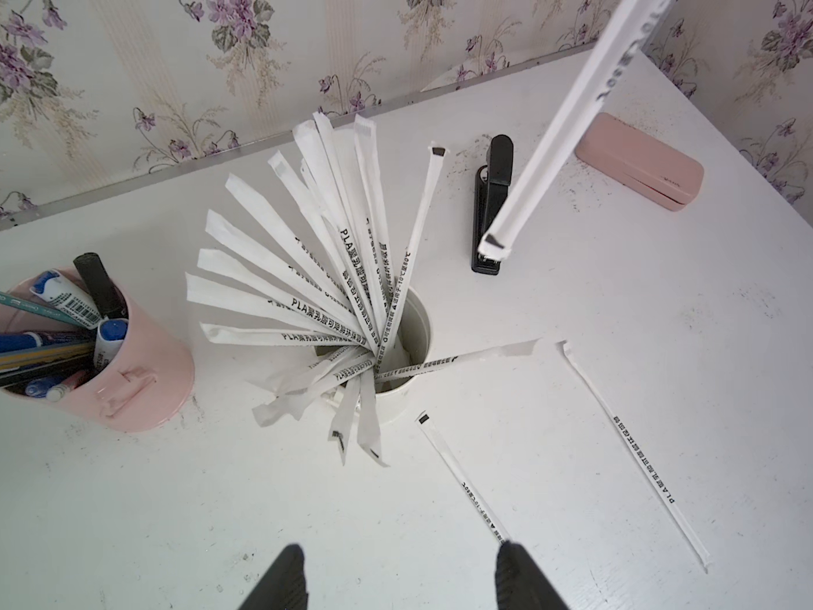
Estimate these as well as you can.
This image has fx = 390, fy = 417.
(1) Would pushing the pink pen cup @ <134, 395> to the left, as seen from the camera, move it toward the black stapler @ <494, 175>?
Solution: no
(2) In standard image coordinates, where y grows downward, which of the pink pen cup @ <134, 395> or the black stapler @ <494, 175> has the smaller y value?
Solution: the black stapler
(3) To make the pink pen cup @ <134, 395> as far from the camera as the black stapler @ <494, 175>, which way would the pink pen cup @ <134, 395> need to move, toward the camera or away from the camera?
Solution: away from the camera
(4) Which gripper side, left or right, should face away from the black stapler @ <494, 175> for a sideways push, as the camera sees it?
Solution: left
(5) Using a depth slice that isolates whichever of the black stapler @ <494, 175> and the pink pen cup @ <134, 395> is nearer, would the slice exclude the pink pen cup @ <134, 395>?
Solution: no
